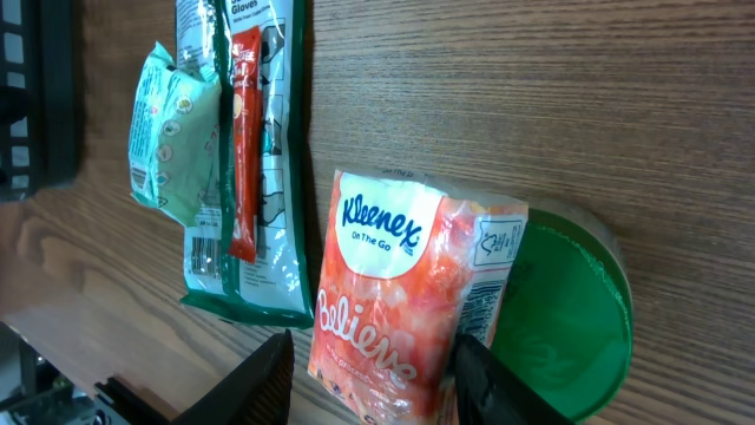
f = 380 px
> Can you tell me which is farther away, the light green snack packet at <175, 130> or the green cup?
The light green snack packet.
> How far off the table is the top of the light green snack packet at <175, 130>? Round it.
0.05m.
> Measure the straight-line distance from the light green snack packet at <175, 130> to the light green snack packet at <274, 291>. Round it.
0.13m.
